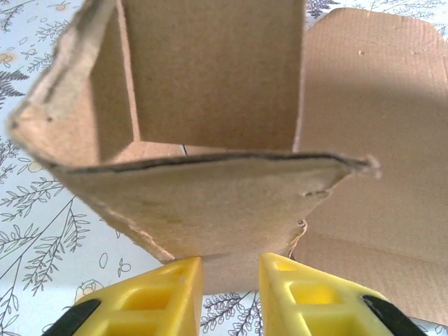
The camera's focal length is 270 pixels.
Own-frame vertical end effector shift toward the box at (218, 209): up
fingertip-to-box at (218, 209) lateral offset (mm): 3 left
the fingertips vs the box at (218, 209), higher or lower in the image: lower
